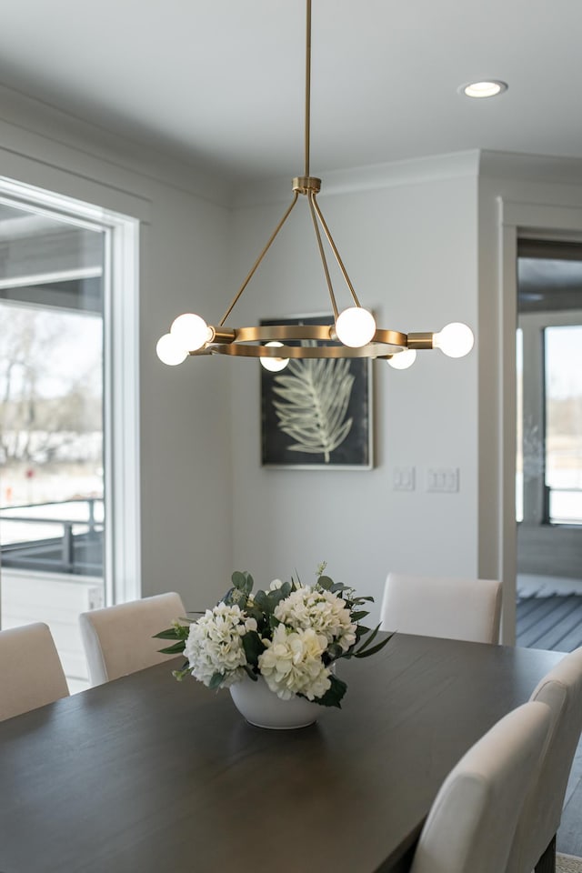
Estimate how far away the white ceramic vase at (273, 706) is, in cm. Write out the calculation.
Endpoints: (229, 686), (313, 723)
Physical size ≈ 19.9 cm
Size in the image = √((313 − 229)² + (723 − 686)²) = 92 px
Focal length ≈ 850 px
Distance from the camera = focal length × physical size / size in the image = 850 × 19.9 / 92 = 183.9 cm
